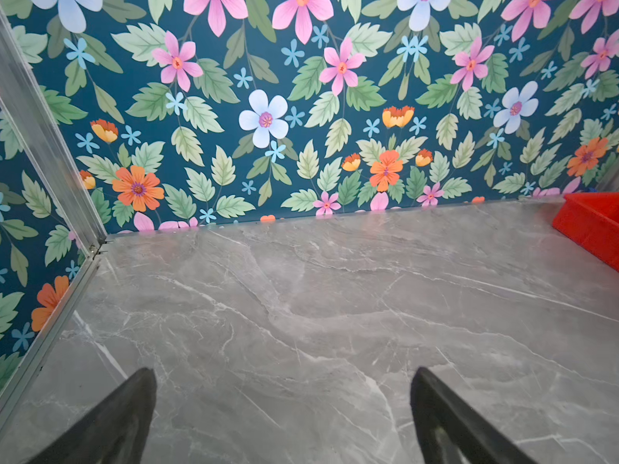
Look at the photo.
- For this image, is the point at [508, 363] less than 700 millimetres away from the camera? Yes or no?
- yes
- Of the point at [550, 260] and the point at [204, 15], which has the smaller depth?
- the point at [204, 15]
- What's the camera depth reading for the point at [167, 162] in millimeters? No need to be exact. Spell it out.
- four hundred fifty-five millimetres
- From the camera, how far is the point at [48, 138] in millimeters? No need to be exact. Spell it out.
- three hundred seventy-four millimetres
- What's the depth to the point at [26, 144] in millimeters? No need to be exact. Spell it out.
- three hundred forty-five millimetres
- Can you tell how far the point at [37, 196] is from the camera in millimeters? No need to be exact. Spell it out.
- three hundred sixty millimetres
